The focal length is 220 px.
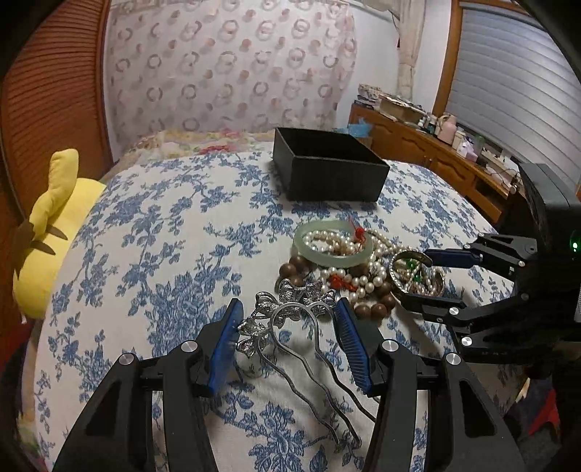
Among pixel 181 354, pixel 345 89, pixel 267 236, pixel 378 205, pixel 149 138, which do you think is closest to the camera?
pixel 181 354

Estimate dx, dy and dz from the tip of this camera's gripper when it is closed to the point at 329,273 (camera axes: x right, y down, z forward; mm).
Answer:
(33, -13, 52)

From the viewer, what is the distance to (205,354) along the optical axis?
0.242 feet

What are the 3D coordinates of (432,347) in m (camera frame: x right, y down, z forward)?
(0.118, 0.083, 0.144)

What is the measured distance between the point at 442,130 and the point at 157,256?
6.348 feet

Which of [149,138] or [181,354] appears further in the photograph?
[149,138]

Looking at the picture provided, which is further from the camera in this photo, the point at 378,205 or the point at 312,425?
the point at 378,205

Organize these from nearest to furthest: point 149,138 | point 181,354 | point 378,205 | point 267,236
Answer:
1. point 181,354
2. point 267,236
3. point 378,205
4. point 149,138

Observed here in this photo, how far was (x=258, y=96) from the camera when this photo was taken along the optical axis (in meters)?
1.695

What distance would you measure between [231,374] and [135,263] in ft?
0.432

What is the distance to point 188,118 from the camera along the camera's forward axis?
1630 mm

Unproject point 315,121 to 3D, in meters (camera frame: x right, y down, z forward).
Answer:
(0.250, -1.267, 1.988)

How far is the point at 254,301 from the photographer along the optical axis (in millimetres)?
162

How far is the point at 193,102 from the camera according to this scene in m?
1.544

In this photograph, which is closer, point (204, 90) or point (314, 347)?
point (314, 347)

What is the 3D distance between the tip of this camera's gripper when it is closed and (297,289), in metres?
0.011

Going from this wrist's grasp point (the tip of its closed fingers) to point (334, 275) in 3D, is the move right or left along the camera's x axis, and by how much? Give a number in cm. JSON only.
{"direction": "right", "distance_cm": 3.7}

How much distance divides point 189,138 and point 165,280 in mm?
1302

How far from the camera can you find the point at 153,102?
1391 mm

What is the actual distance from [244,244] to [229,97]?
2015 mm

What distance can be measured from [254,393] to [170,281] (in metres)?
0.108

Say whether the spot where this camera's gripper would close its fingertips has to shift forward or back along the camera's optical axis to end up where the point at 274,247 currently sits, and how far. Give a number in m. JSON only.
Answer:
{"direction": "forward", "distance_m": 0.074}

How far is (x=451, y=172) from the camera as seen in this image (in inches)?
44.10

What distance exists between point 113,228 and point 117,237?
2.1 cm

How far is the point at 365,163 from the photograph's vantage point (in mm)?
239

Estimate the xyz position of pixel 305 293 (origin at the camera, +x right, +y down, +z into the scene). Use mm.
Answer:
(9, 28, 132)

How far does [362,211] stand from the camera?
269 mm
